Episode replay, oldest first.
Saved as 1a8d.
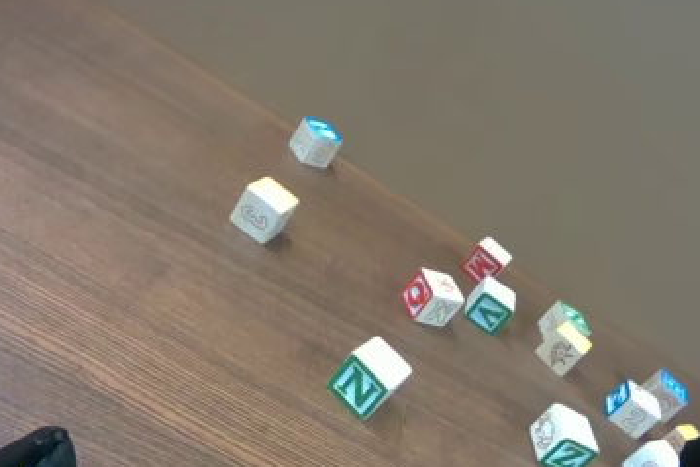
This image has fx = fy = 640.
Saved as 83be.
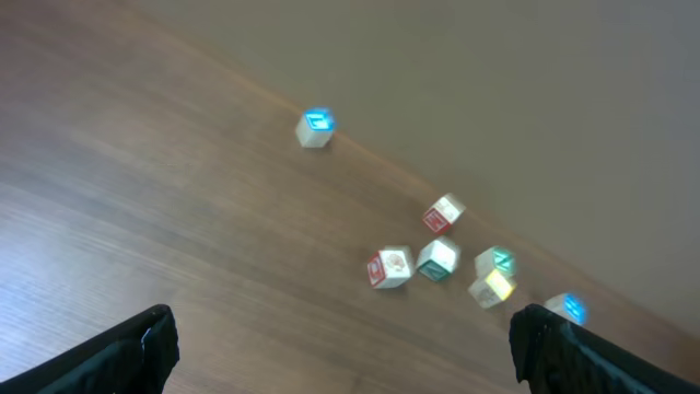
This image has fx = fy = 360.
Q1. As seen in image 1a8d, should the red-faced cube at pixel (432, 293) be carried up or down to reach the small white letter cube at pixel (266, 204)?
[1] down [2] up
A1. 2

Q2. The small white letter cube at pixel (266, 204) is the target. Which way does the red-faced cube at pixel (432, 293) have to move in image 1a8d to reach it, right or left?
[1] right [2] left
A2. 2

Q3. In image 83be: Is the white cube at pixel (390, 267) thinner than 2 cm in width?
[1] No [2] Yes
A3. 1

